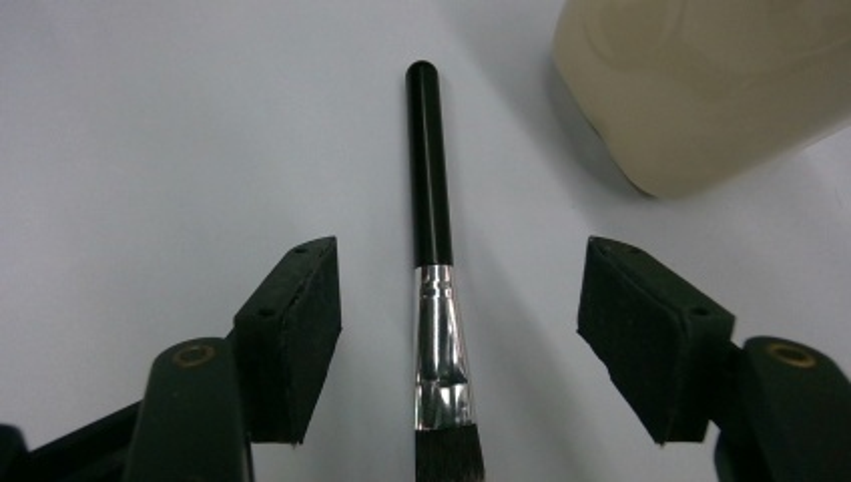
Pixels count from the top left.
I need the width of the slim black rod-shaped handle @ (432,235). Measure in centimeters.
The true width of the slim black rod-shaped handle @ (432,235) is 1.1 cm.
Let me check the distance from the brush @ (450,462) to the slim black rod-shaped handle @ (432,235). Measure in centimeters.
The actual distance between the brush @ (450,462) and the slim black rod-shaped handle @ (432,235) is close to 6.4 cm.
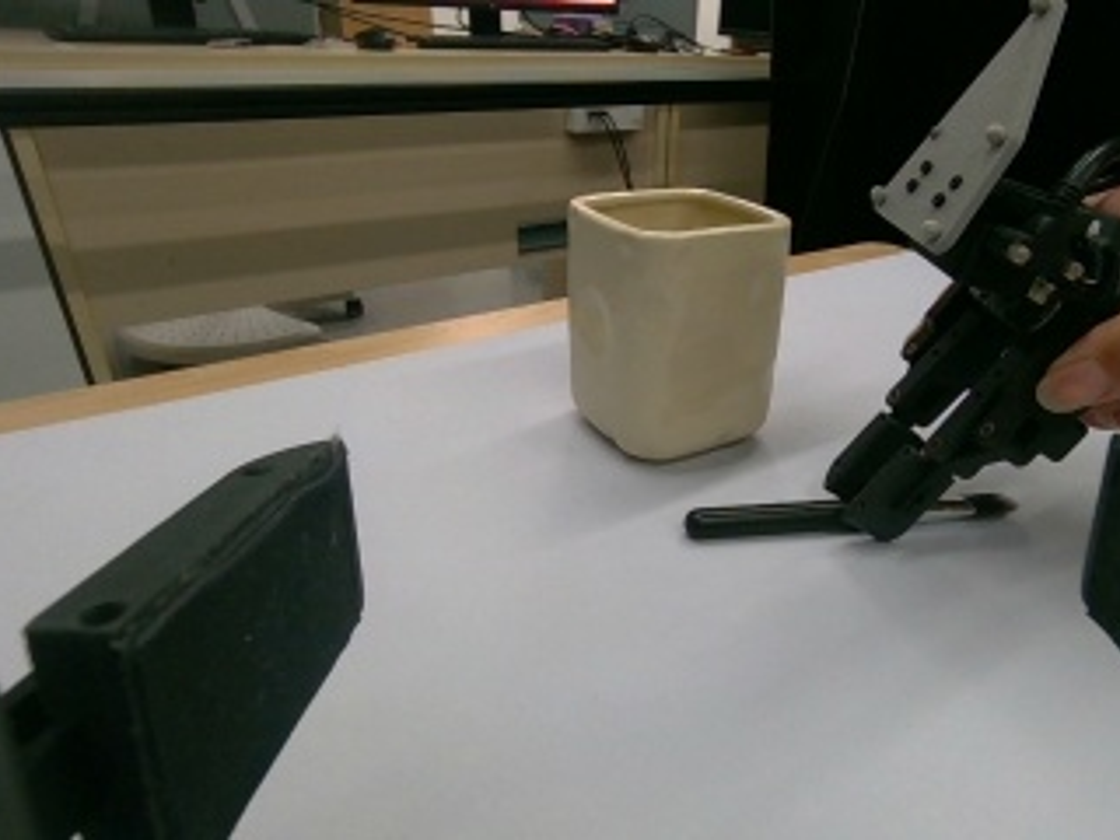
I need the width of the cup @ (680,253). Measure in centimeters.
The true width of the cup @ (680,253) is 9.7 cm.
